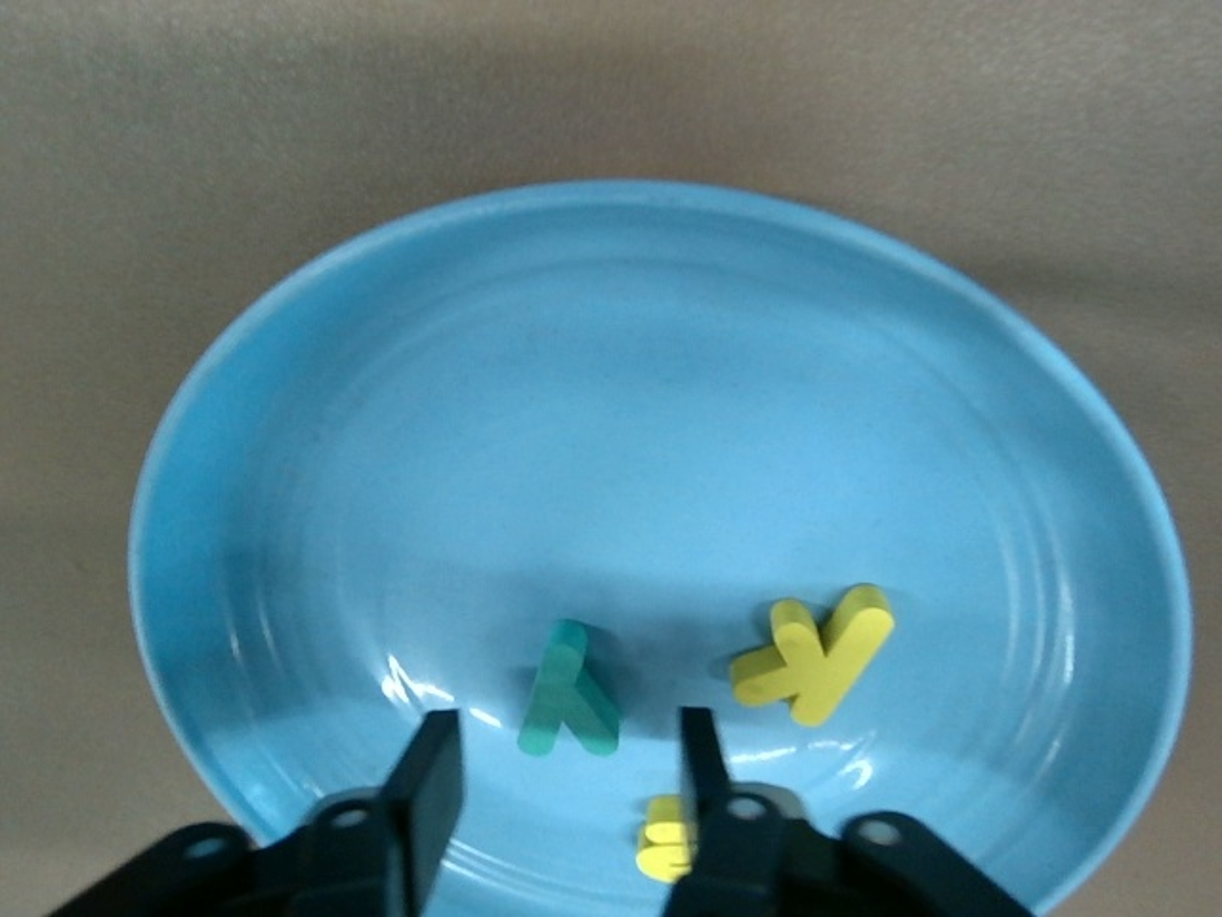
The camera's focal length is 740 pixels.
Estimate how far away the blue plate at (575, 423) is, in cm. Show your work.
True span ≈ 17.9 cm
Edge pixels: (130, 549), (1179, 549)
Span in pixels = 1179 - 130 = 1049 px
Depth = focal length · true span / span in pixels = 740 · 17.9 / 1049 = 12.6 cm
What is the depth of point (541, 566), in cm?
15.4
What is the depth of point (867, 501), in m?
0.138
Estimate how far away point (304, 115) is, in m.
0.124
